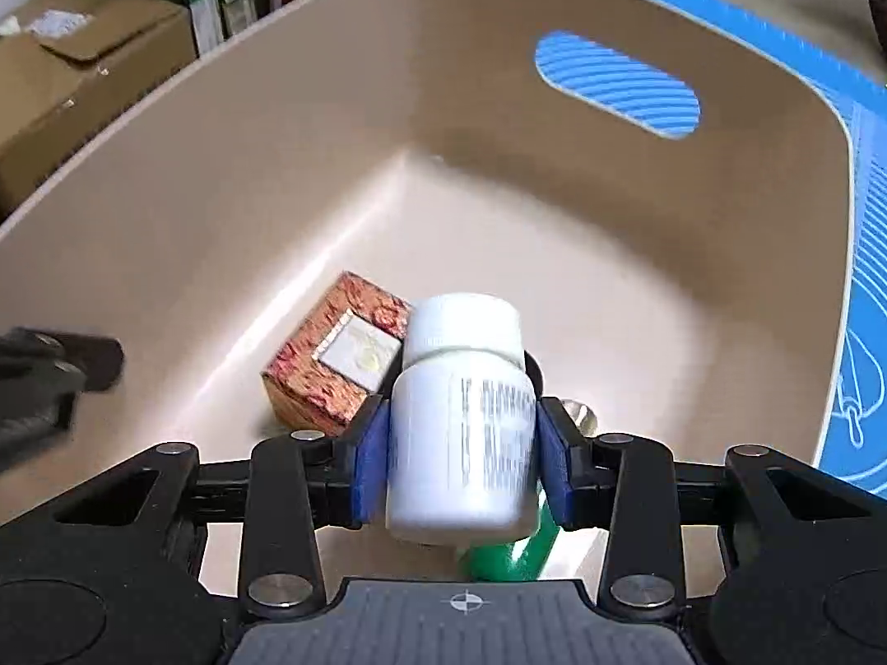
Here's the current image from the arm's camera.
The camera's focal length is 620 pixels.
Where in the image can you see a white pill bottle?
(462, 434)

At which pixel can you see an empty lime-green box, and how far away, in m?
can't see any empty lime-green box

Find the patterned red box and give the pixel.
(327, 360)

